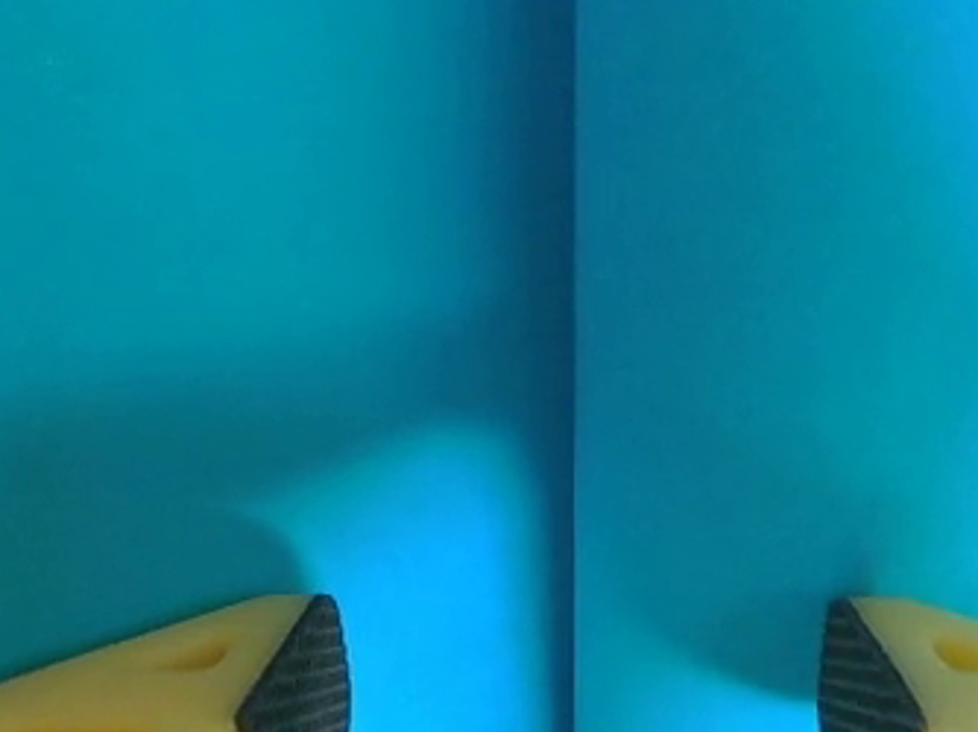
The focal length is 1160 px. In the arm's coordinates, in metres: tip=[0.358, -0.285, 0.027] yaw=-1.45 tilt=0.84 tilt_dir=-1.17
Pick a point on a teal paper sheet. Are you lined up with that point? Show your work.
Teal paper sheet: at (938, 323)
Spot straight below the gripper: (439, 567)
Error right in the image ≈ 0.035 m
Error up in the image ≈ 0.022 m
Image right, in the arm's axes = (cos(yaw), sin(yaw)) = (cos(-1.45), sin(-1.45)) = (0.121, -0.993)
Image up, in the arm's axes = (-sin(yaw), cos(yaw)) = (0.993, 0.121)
Move = error right * image right + error up * image up = 0.035 * (0.121, -0.993) + 0.022 * (0.993, 0.121) = (0.026, -0.032) m
New position = tip + move = (0.358, -0.285) + (0.026, -0.032) = (0.384, -0.317) m
Distance to move = sqrt(0.026^2 + (-0.032)^2) = 0.041 m
Lined up (within 0.02 m)? 0.041 >= 0.02, so no
